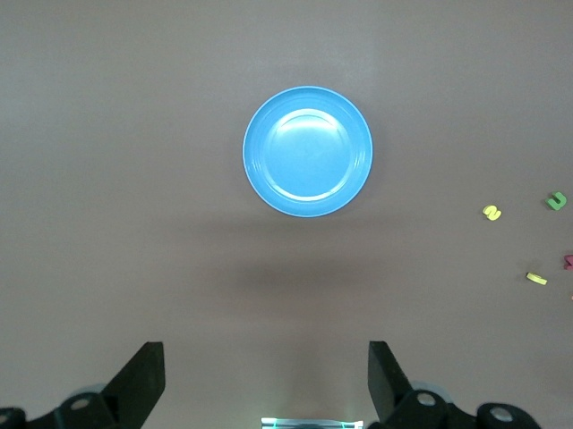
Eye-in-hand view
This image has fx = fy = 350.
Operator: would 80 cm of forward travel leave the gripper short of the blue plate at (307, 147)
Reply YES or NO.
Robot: NO.
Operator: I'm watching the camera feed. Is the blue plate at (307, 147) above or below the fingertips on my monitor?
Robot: Above.
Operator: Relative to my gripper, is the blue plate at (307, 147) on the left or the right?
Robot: Right.
